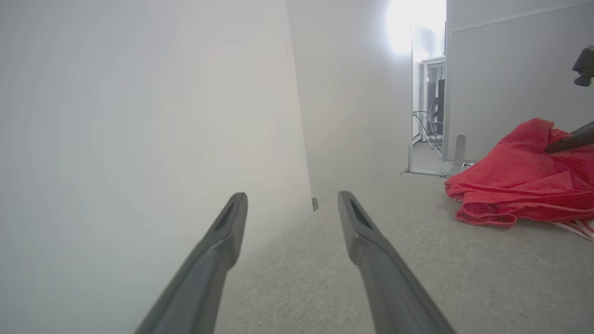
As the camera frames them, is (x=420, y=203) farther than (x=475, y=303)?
Yes

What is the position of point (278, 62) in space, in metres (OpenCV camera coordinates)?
(-0.037, -0.206, 0.482)

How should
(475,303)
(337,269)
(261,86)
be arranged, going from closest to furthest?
(475,303)
(337,269)
(261,86)

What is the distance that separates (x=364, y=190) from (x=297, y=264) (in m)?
0.233

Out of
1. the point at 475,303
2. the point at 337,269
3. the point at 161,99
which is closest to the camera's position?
the point at 475,303

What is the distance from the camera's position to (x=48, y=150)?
0.815 ft

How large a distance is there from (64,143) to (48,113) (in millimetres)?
36

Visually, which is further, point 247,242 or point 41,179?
point 247,242

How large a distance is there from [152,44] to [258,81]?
0.615ft

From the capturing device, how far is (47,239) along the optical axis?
0.253m

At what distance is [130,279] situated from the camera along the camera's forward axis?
317 millimetres

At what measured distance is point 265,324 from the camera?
0.188 meters

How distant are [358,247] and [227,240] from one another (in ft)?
0.149

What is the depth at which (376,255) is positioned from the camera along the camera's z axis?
72 mm

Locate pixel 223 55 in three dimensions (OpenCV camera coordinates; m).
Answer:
(-0.126, -0.181, 0.394)

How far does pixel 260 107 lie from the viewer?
0.460 m

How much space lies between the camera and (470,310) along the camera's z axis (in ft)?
0.555

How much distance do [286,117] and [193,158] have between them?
220 mm

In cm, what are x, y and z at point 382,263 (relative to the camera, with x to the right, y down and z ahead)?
(2.6, 3.2, 6.9)

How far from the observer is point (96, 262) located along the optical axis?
28.9cm

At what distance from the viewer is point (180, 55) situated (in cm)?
34.3

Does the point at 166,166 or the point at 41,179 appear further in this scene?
the point at 166,166

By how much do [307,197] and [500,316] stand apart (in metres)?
0.445
